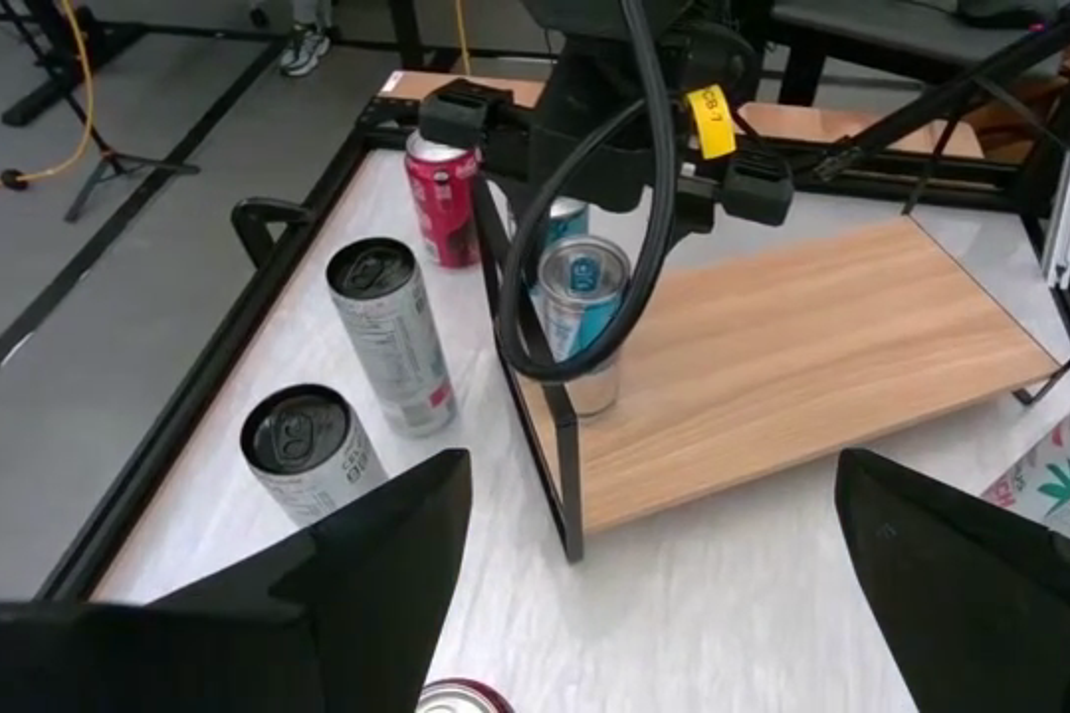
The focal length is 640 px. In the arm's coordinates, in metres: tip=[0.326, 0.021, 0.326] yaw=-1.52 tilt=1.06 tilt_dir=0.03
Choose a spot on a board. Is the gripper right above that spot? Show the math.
Board: pixel (803, 367)
Going straight down, the gripper lands: below the image
Error right in the image: about 0.159 m
Error up in the image: about 0.257 m
Image right, in the arm's axes = (cos(yaw), sin(yaw)) = (cos(-1.52), sin(-1.52)) = (0.051, -0.999)
Image up, in the arm's axes = (-sin(yaw), cos(yaw)) = (0.999, 0.051)
Move = error right * image right + error up * image up = 0.159 * (0.051, -0.999) + 0.257 * (0.999, 0.051) = (0.265, -0.146) m
Goal = tip + move = (0.326, 0.021) + (0.265, -0.146) = (0.591, -0.125) m
Length of the move = sqrt(0.265^2 + (-0.146)^2) = 0.303 m
Lined up (within 0.02 m)? 0.303 >= 0.02, so no
